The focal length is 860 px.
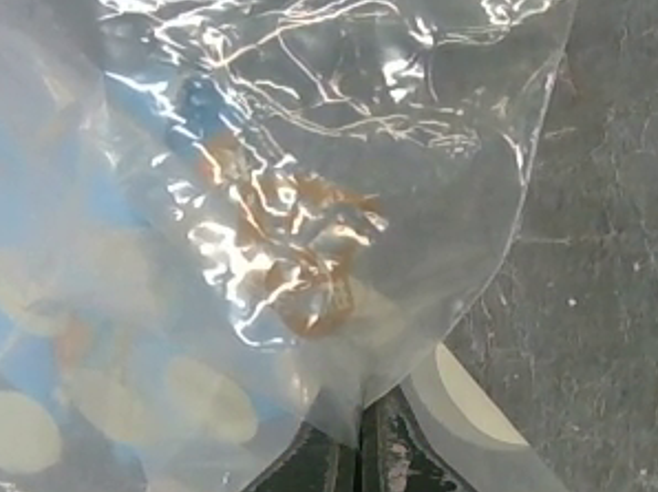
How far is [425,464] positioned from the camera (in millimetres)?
101

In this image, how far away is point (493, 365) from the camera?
0.316 meters

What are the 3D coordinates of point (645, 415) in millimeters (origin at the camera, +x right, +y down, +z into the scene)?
(105, 57, 279)

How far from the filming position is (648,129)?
301 mm

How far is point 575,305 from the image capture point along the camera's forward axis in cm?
30.3

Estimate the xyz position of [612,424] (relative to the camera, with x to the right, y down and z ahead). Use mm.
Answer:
(96, 61, 285)

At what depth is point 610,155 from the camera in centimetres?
30.7

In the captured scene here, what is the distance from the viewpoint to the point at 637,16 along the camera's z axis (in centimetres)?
31.4

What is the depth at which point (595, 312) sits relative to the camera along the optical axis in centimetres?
29.7

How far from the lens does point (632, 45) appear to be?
1.025 ft

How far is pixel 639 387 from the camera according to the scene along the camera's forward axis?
0.926ft
